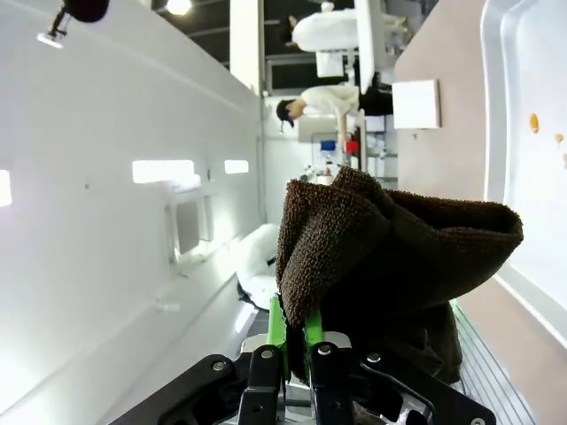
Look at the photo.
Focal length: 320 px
How far does the nubby brown cloth at pixel <390, 249> lie from the point of view of this shot? Reply in plain English. 0.12 meters or so.
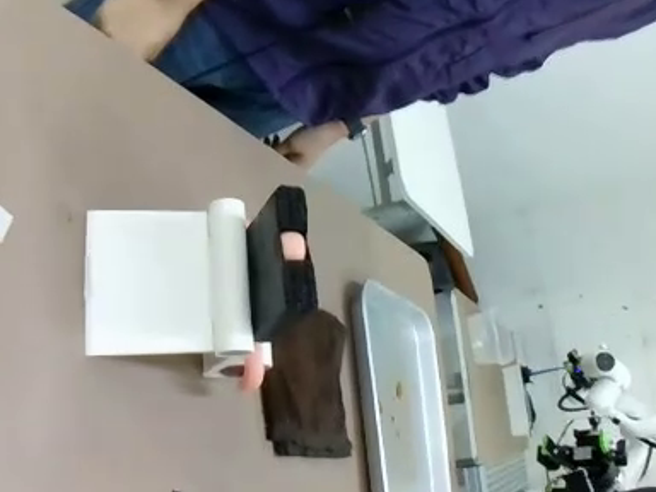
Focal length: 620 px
How far does the spot at pixel <557, 253> lie from the point of view of this shot? Reply in plain English. 4.26 meters or so.
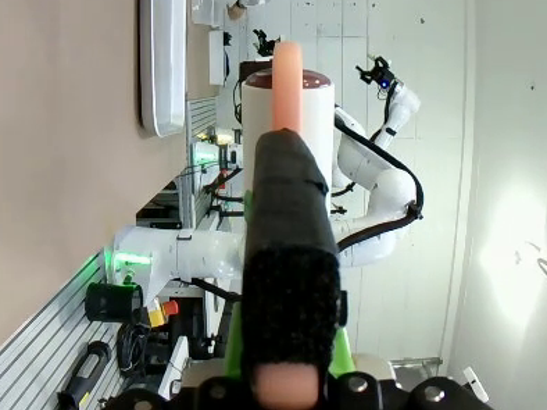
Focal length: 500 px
How far does the black-pink stick at pixel <289, 242> lie from the point of view of this shot? Reply in plain English. 0.09 meters or so.
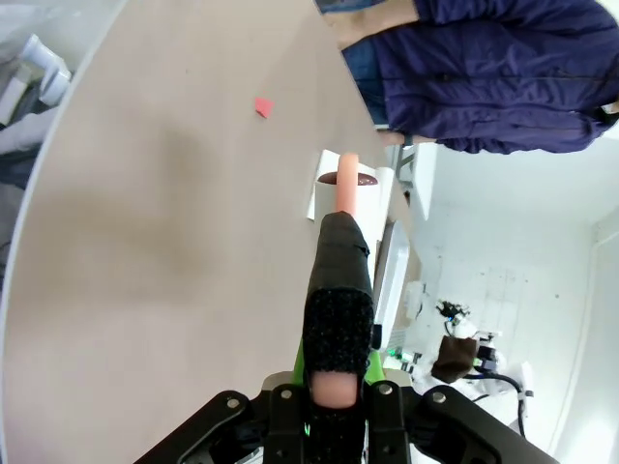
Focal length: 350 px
How far does the spot at pixel <234, 399> lie from the point of view of this shot? Reply in plain English. 0.09 meters or so.
